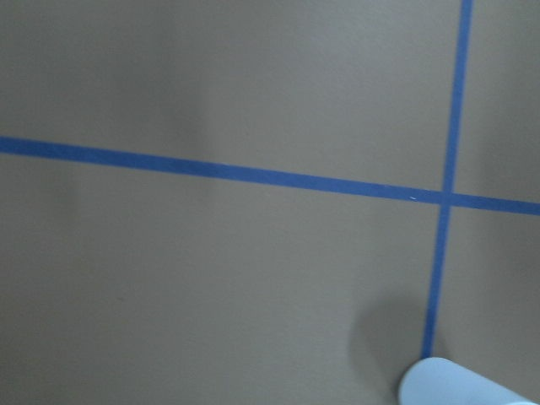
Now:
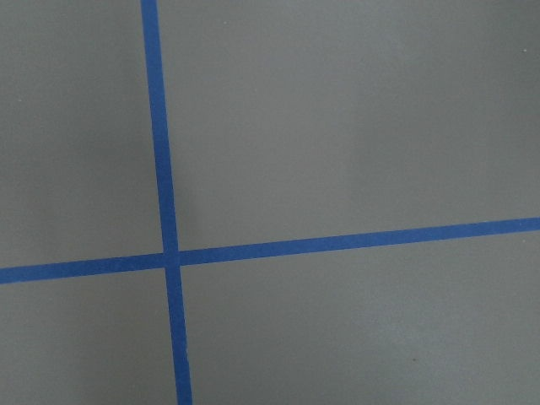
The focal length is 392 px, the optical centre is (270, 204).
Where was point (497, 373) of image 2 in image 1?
[286, 355]
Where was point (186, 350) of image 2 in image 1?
out of view
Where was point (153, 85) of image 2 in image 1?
out of view
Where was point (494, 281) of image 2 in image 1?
[294, 260]
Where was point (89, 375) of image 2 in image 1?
out of view
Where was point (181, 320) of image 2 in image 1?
out of view
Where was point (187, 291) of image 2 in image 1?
out of view
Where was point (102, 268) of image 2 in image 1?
out of view
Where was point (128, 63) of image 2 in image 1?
out of view
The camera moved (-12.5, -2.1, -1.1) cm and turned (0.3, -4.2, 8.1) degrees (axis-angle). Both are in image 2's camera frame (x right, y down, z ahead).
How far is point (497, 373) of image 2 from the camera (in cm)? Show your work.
In image 1: (286, 355)
Lens distortion: small
With the camera's turn undone = (286, 355) rotated by (-0.3, 4.2, -8.1) degrees = (336, 353)
Disparity in x = 336 - 497 = -161 px
Pixels from centre = 336 - 270 = 66 px
Depth = (focal length * move right - pixels from centre * move ahead) / disparity = (392 * (-12.5) - 66 * (-1.1)) / (-161) = (-4900 - (-72.6)) / (-161) = -4827.4 / (-161) = 30.0 cm
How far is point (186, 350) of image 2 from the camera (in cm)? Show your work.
In image 1: out of view, so can't triangulate
Depth: about 26.6 cm
